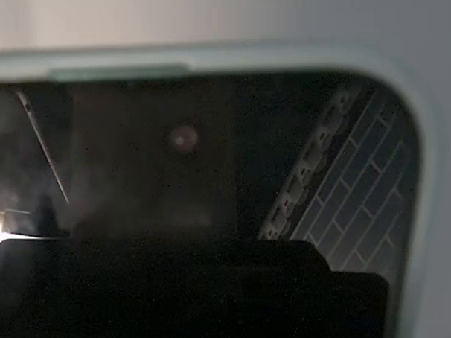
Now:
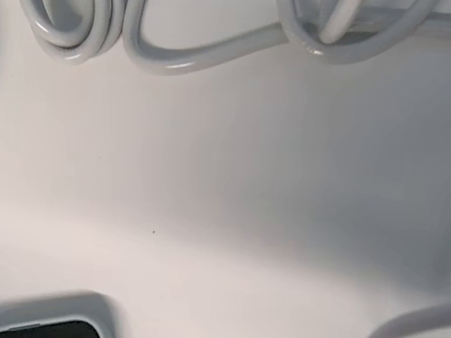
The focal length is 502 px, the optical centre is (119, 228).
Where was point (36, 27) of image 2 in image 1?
out of view
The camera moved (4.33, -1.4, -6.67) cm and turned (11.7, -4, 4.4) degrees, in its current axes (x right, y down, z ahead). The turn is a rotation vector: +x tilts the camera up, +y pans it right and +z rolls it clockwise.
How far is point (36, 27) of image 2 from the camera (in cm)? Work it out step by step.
Same point in image 1: out of view, so can't triangulate
Depth by eye: about 22.9 cm
